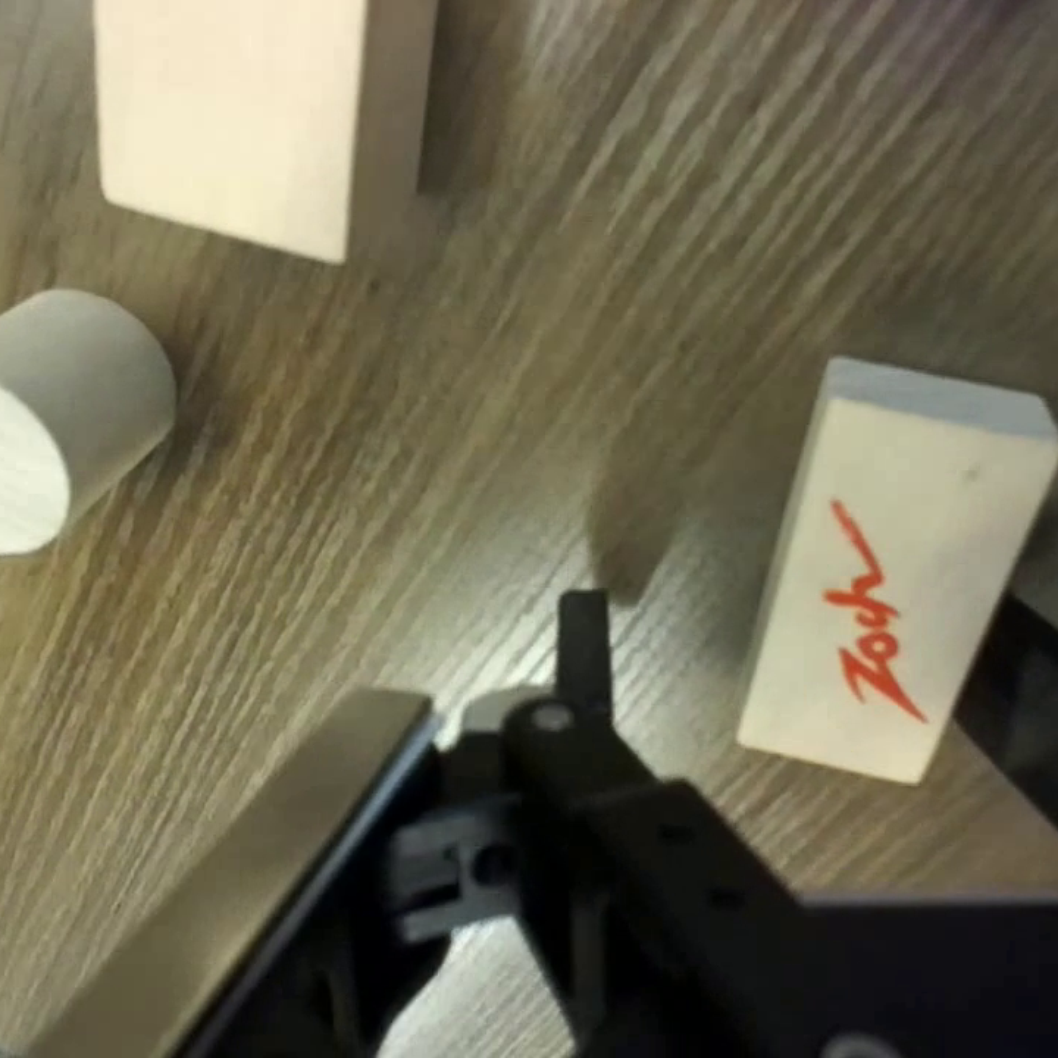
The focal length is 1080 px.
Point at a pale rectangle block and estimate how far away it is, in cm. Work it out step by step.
Pixel: (898, 589)
Edges: (840, 769), (953, 379)
Apparent size = √((953 − 840)² + (769 − 379)²) = 406 px
Physical size ≈ 5.6 cm
Depth = focal length × physical size ÷ apparent size = 1080 × 5.6 ÷ 406 = 14.9 cm
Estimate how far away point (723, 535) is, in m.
0.17
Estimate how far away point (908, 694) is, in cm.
14.4
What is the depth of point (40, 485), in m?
0.15
